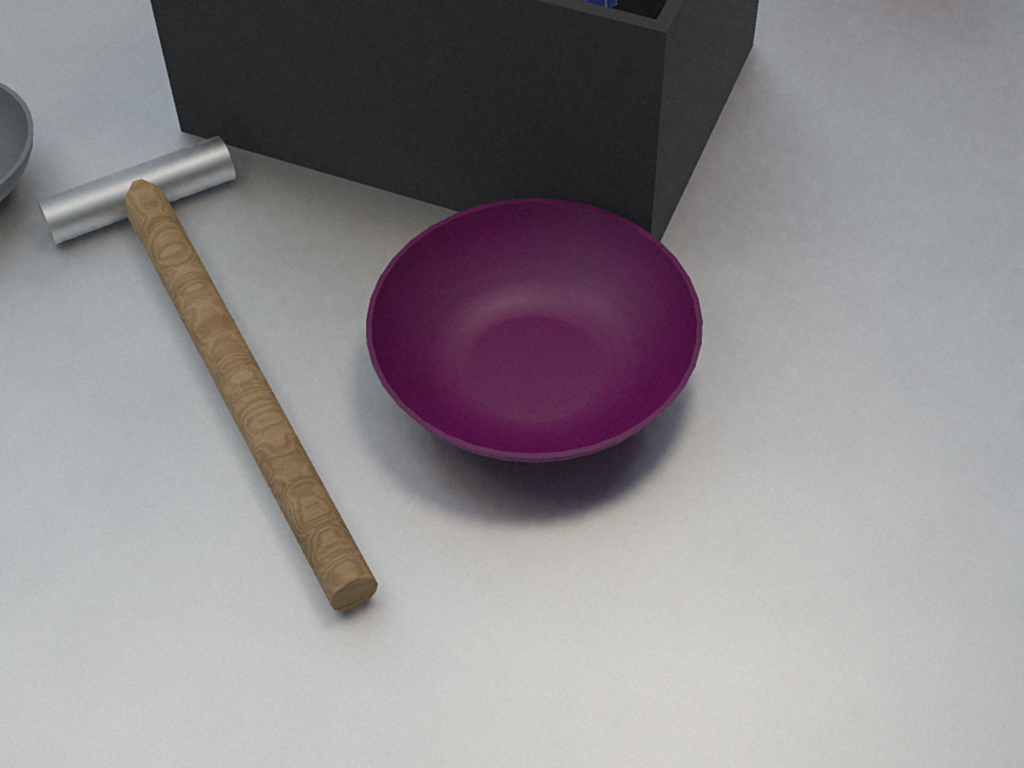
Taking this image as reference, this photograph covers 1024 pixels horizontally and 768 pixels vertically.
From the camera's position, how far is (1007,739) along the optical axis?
0.762 metres

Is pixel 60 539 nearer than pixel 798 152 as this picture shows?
Yes

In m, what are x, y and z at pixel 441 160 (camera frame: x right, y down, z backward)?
(-0.040, -0.126, -0.940)

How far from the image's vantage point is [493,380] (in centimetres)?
88.7

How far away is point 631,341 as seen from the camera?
2.939 ft

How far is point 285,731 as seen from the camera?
77.0 cm

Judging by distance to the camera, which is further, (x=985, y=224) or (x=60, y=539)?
(x=985, y=224)

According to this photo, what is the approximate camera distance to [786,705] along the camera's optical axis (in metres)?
0.774

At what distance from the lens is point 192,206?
0.974m

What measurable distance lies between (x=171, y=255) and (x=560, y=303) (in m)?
0.215

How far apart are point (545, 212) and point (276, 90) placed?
17.3 centimetres

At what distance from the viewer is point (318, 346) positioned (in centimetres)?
90.8

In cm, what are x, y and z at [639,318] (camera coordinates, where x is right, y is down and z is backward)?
(6.9, -3.5, -89.8)

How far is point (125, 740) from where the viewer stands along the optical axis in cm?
76.8

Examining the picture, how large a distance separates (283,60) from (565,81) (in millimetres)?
172

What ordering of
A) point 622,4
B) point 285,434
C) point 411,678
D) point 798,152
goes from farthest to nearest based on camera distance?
point 622,4 → point 798,152 → point 285,434 → point 411,678

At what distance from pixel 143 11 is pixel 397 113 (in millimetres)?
252
